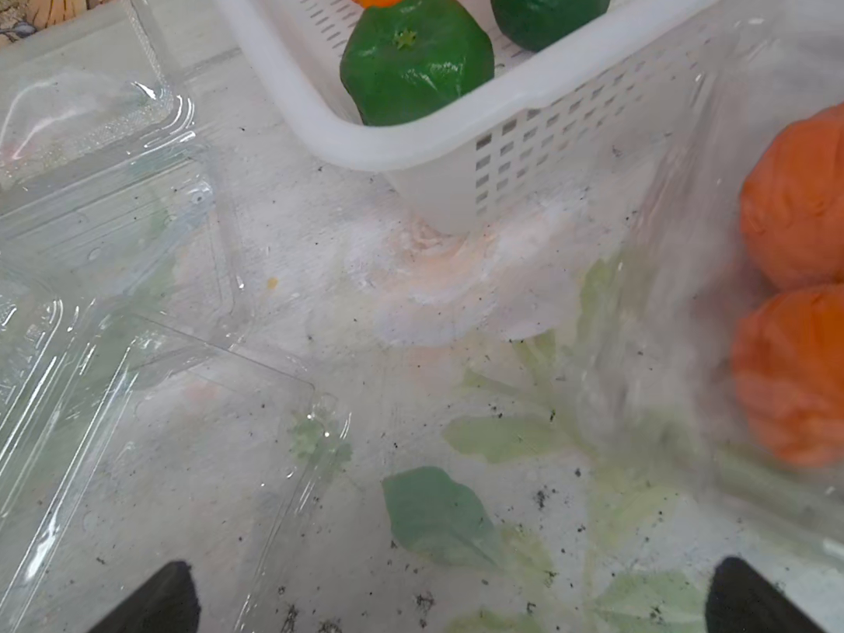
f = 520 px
The up/down move of the end effector in its own frame that lines it up with the oranges at x=842, y=193 is 0.036 meters up.
The TCP must translate sideways to align with the oranges at x=842, y=193, by 0.134 meters to the right.
